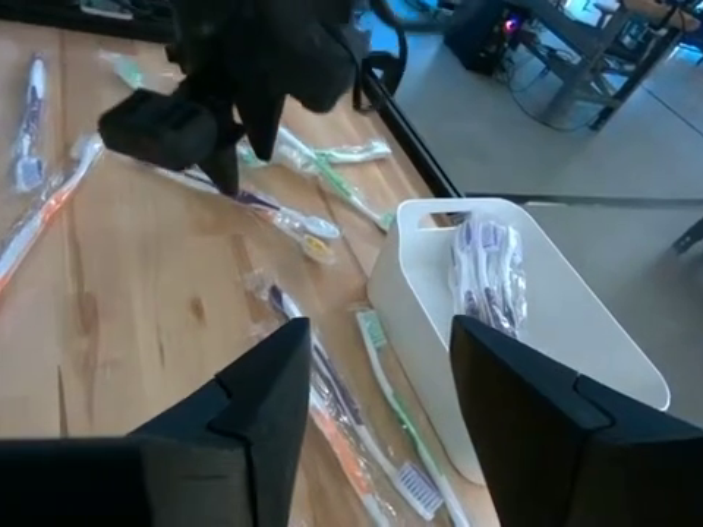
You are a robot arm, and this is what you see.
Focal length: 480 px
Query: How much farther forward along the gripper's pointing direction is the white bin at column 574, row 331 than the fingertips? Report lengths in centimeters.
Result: 23 cm
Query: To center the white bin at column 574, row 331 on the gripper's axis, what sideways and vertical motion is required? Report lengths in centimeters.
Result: right 17 cm / down 12 cm
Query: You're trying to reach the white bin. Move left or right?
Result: right
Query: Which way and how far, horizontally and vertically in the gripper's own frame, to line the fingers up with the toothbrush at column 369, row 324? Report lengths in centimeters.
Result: right 1 cm / down 11 cm
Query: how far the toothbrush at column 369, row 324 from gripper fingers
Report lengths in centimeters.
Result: 25 cm
